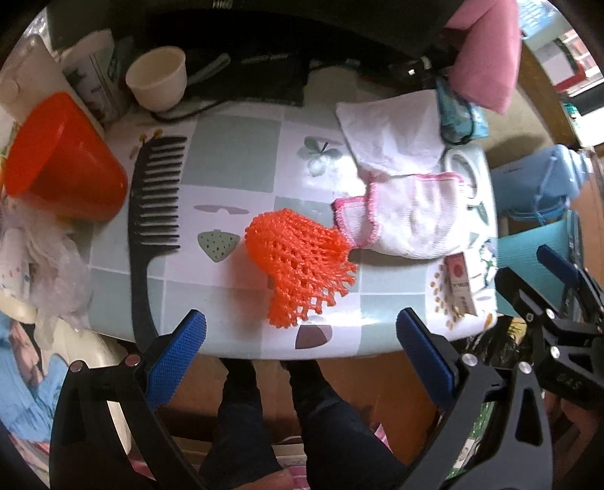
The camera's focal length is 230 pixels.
**Question:** The crumpled white tissue at (389, 132) is how far from the camera?
**Answer:** Around 11.1 in

**Question:** Depth check: is point (366, 373) in front of the pink-edged white cloth at (408, 215) from the camera's point of view?
**Answer:** No

**Question:** Say how much deeper point (234, 75) sits than the white cup at (157, 77).
**Answer:** Around 2.0 in

